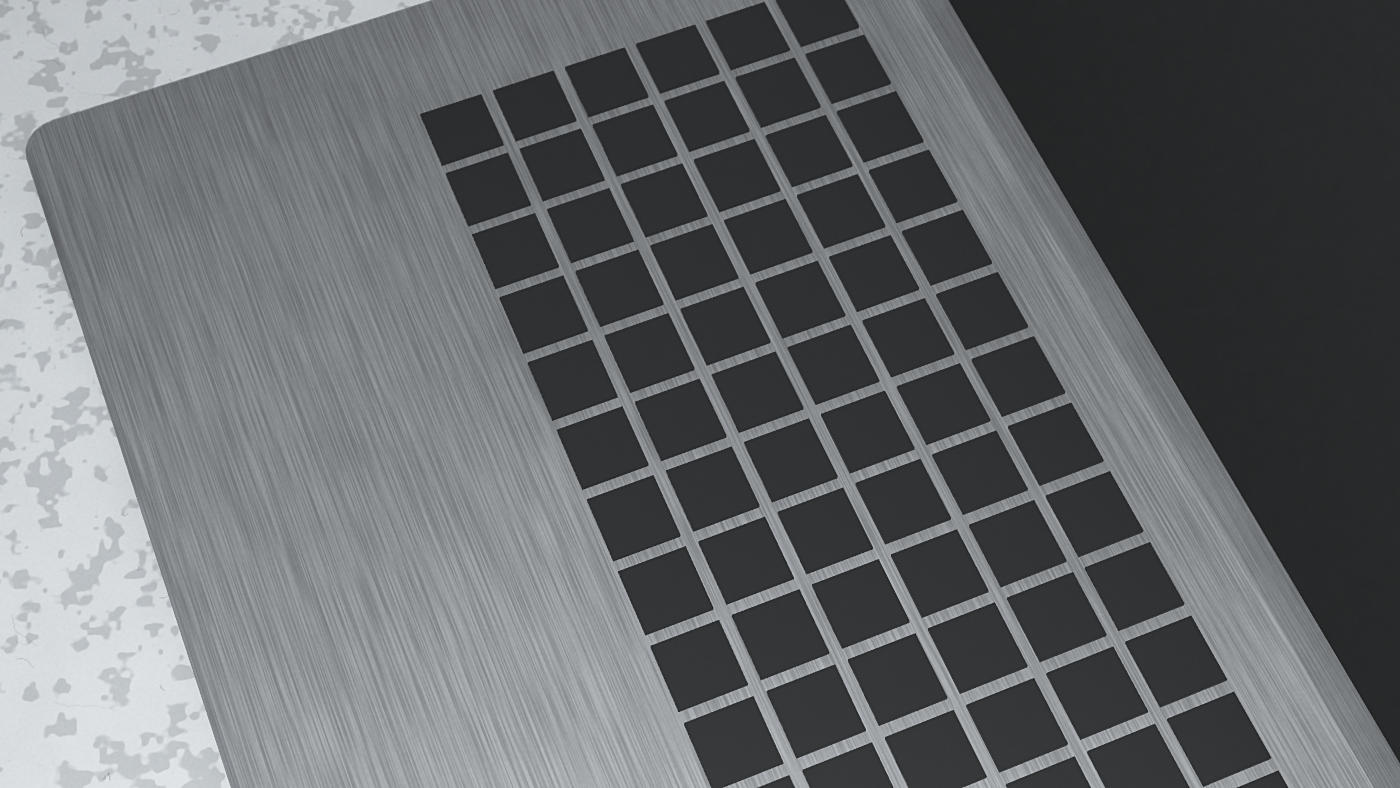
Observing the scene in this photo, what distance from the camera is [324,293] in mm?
528

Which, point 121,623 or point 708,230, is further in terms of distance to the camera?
point 708,230

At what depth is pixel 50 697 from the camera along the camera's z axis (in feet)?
1.613

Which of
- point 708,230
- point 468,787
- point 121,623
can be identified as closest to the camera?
point 468,787

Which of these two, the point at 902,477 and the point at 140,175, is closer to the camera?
the point at 902,477

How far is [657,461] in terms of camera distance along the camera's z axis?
507mm

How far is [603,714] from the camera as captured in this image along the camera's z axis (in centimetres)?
47.7

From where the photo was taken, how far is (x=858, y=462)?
50.6cm

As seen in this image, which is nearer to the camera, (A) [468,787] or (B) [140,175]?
(A) [468,787]

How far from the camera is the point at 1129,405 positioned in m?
0.514

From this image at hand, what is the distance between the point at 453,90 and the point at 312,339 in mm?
77

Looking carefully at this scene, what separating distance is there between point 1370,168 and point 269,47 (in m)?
0.278

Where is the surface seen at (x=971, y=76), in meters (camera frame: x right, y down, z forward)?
(0.067, -0.078, 0.556)

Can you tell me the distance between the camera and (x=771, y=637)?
1.591 ft

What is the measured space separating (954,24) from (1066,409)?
0.355ft

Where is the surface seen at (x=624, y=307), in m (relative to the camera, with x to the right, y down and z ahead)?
(-0.018, -0.020, 0.525)

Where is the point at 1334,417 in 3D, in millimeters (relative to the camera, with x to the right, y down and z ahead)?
(133, 5, 471)

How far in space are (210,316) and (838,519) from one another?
0.154 meters

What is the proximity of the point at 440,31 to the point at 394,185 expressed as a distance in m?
0.048

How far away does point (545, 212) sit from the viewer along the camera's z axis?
1.770ft

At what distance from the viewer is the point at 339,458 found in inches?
19.95

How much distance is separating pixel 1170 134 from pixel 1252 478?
79mm

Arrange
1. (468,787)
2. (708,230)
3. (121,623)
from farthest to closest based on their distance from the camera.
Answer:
(708,230), (121,623), (468,787)
